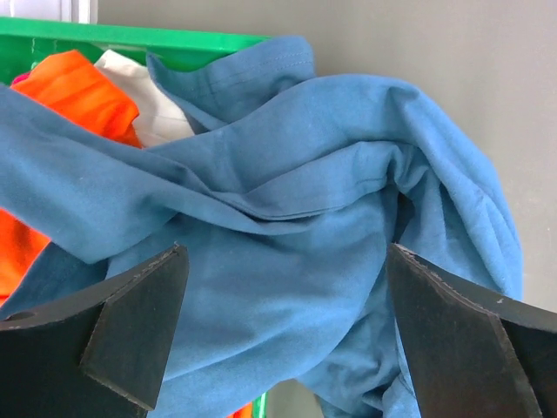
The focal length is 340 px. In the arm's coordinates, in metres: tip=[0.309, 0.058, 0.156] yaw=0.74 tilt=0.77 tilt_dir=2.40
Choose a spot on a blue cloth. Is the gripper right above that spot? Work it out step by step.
Blue cloth: pixel (285, 205)
Going straight down, the gripper lands at: (293, 233)
Gap right in the image ≈ -0.005 m
Gap up in the image ≈ 0.017 m
Image right, in the arm's axes = (cos(yaw), sin(yaw)) = (cos(0.74), sin(0.74)) = (0.738, 0.674)
Image up, in the arm's axes = (-sin(yaw), cos(yaw)) = (-0.674, 0.738)
Move = gap right × image right + gap up × image up = -0.005 × (0.738, 0.674) + 0.017 × (-0.674, 0.738) = (-0.015, 0.009) m
Goal = tip + move = (0.309, 0.058) + (-0.015, 0.009) = (0.294, 0.067) m
Length of the move = √((-0.015)² + 0.009²) = 0.017 m
Lined up (within 0.02 m)? 0.017 < 0.02, so yes
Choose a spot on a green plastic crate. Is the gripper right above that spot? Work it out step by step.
Green plastic crate: pixel (28, 41)
Going straight down, the gripper lands at: (293, 233)
Gap right in the image ≈ -0.195 m
Gap up in the image ≈ 0.132 m
Image right, in the arm's axes = (cos(yaw), sin(yaw)) = (cos(0.74), sin(0.74)) = (0.738, 0.674)
Image up, in the arm's axes = (-sin(yaw), cos(yaw)) = (-0.674, 0.738)
Move = gap right × image right + gap up × image up = -0.195 × (0.738, 0.674) + 0.132 × (-0.674, 0.738) = (-0.233, -0.034) m
Goal = tip + move = (0.309, 0.058) + (-0.233, -0.034) = (0.076, 0.024) m
Length of the move = √((-0.233)² + (-0.034)²) = 0.235 m
Lined up (within 0.02 m)? 0.235 ≥ 0.02, so no
